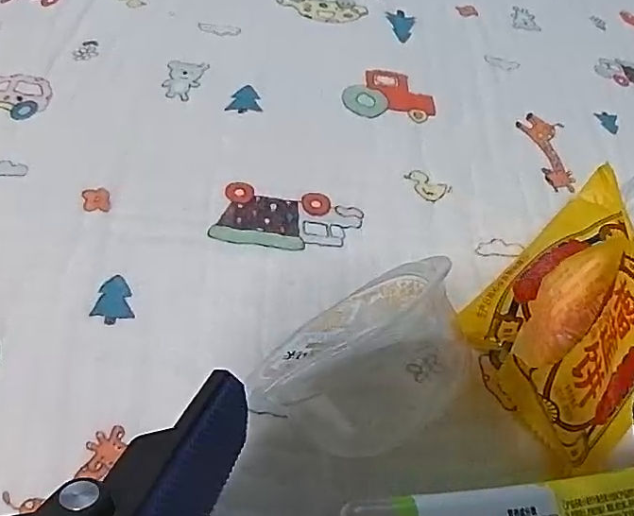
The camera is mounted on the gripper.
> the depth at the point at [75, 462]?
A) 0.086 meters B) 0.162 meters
B
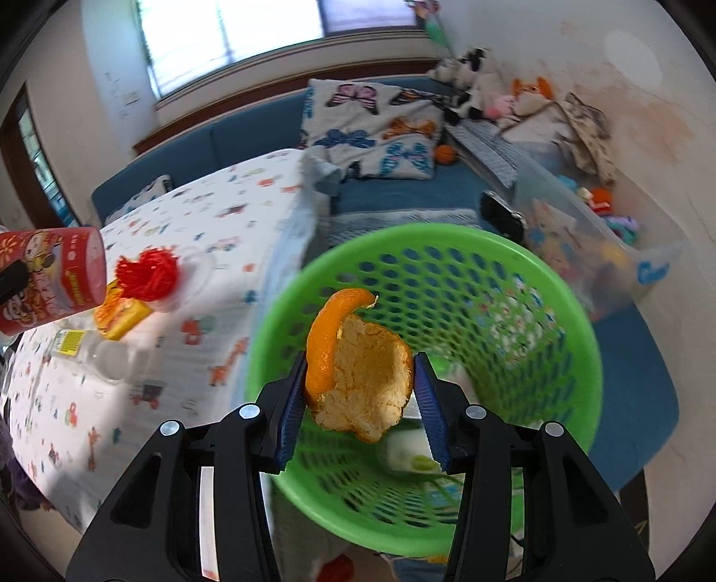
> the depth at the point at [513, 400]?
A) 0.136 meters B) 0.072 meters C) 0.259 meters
C
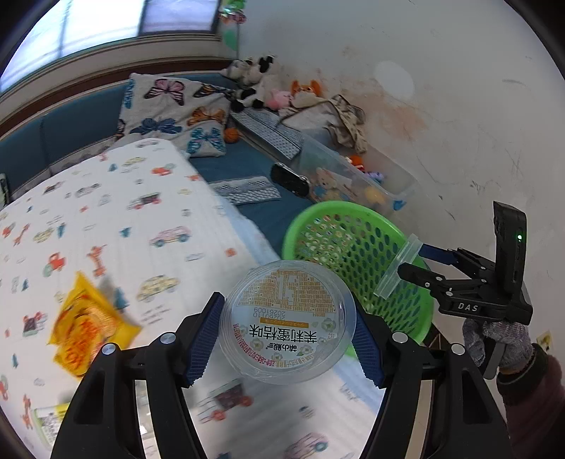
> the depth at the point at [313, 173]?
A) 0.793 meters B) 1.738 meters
A
